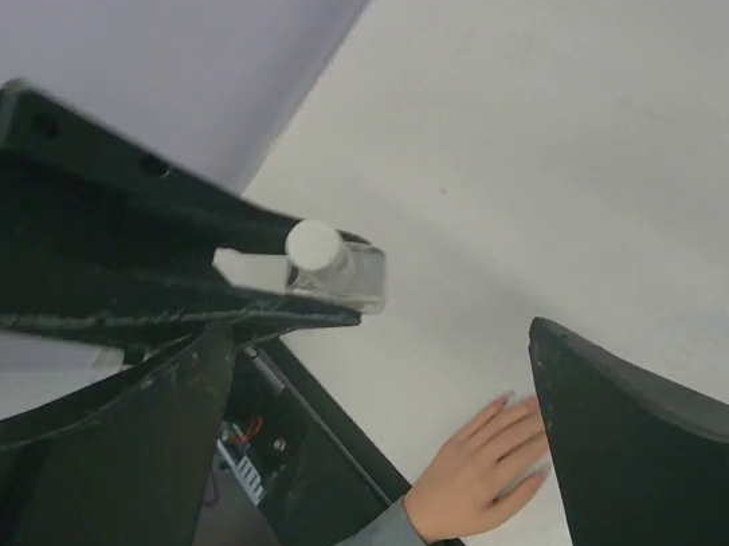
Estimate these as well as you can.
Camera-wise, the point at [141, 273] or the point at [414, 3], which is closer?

the point at [141, 273]

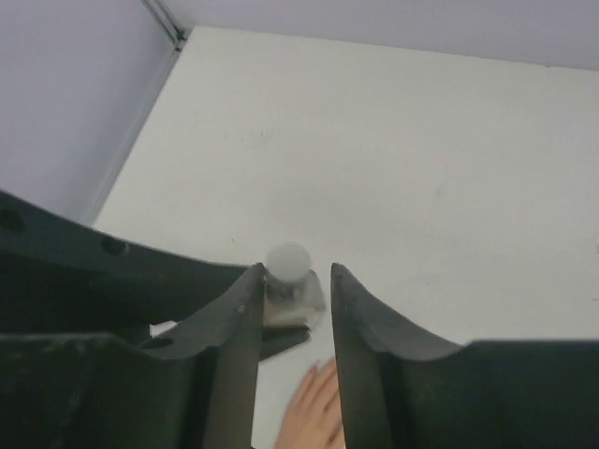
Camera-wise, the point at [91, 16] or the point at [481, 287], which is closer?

the point at [481, 287]

